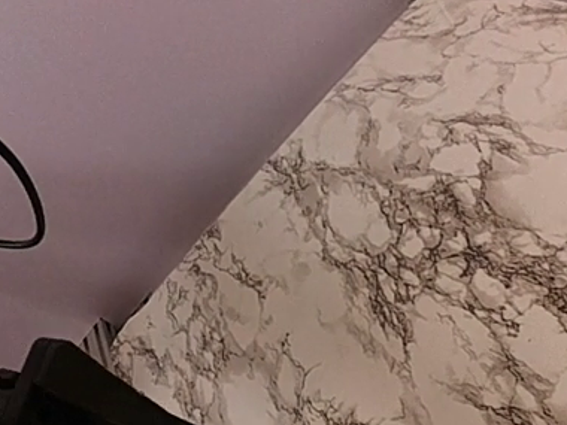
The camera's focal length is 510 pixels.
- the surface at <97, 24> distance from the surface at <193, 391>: 455 mm
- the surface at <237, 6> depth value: 665 mm
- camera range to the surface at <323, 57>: 748 mm
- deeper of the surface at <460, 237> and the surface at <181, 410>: The surface at <181, 410>
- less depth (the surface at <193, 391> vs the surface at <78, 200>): The surface at <193, 391>
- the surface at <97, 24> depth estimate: 592 mm
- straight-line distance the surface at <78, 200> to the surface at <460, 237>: 492 mm
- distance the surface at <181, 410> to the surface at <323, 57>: 528 mm
